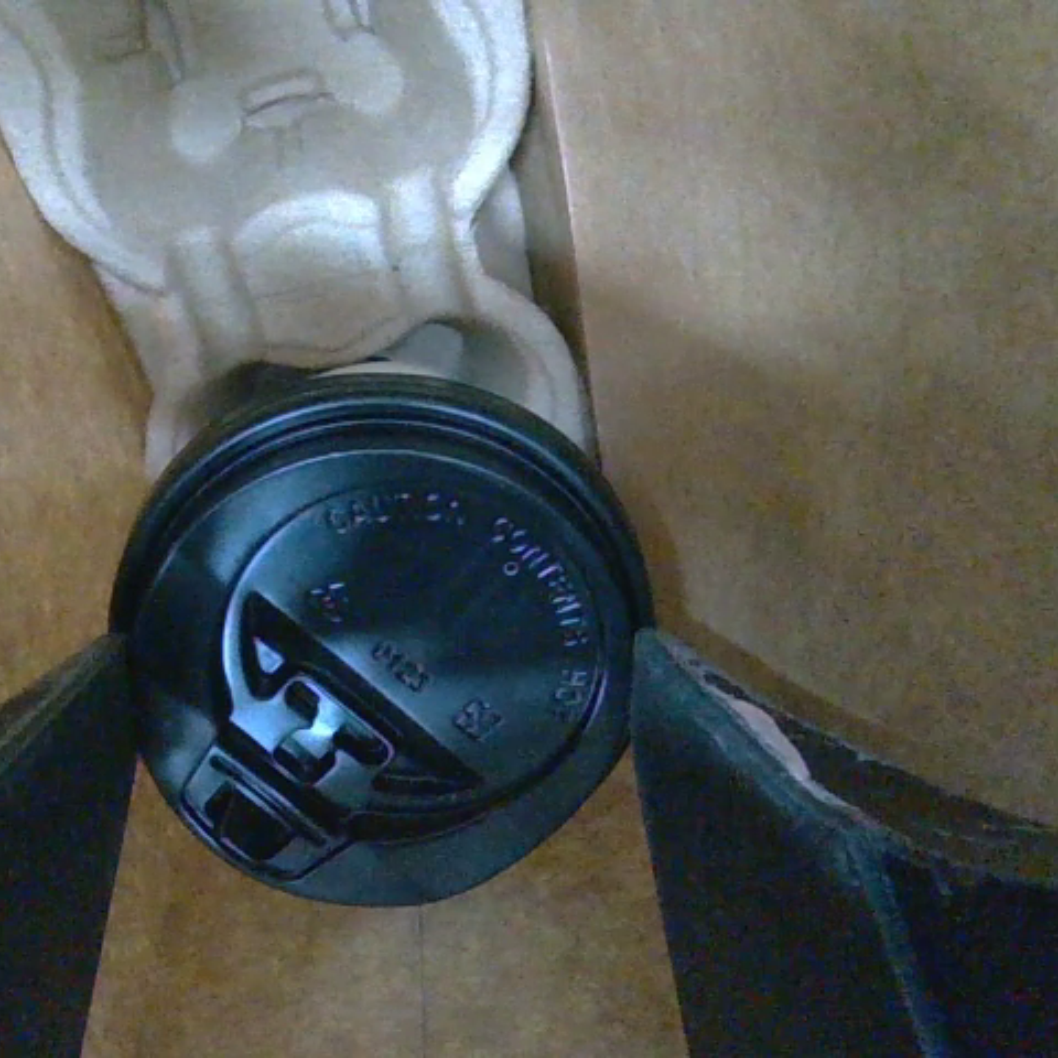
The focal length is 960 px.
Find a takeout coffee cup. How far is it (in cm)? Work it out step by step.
Pixel: (384, 627)
Endpoints: (334, 903), (414, 375)
Apparent span = sqrt((414 - 334)^2 + (903 - 375)^2) = 534 px
True span: about 7.9 cm
Distance = focal length * true span / apparent span = 960 * 7.9 / 534 = 14.2 cm
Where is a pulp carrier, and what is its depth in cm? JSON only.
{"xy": [298, 155], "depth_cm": 19.7}
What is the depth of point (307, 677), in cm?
14.2
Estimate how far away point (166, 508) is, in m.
0.14
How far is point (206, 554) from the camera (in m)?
0.14
